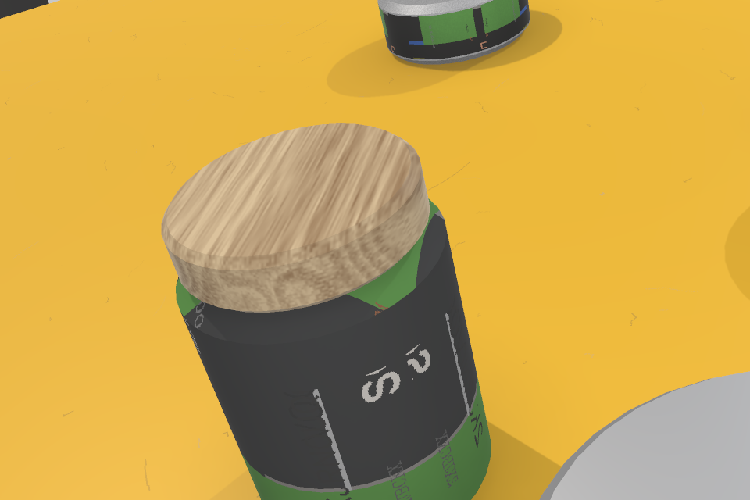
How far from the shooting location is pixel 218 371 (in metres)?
0.21

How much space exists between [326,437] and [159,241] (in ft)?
0.72

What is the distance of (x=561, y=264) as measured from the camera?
1.068ft

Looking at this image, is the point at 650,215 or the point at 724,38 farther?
the point at 724,38

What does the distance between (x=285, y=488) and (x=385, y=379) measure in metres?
0.04

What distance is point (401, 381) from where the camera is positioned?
0.21 metres

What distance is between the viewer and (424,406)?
0.699 ft

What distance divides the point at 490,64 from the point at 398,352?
31.7cm

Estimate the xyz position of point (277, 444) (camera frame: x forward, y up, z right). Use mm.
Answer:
(214, -46, -23)

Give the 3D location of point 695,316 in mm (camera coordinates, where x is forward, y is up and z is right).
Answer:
(287, -21, 103)

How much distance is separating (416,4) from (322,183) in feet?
1.01

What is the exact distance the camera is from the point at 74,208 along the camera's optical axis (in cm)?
45.3

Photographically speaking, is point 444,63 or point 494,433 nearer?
point 494,433

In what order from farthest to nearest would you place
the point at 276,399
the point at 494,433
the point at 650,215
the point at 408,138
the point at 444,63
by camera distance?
the point at 444,63 → the point at 408,138 → the point at 650,215 → the point at 494,433 → the point at 276,399

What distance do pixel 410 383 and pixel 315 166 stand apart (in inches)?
2.20

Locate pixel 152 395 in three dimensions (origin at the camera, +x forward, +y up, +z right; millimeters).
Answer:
(315, -51, -78)

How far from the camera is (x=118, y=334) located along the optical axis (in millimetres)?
351

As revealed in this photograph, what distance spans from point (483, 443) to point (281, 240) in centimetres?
9.1

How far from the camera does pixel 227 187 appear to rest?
215mm

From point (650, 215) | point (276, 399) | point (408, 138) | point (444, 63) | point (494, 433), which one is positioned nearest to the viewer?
point (276, 399)

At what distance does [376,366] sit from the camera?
0.657 feet

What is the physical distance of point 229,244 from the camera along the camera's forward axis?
7.57 inches

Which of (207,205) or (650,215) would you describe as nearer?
(207,205)
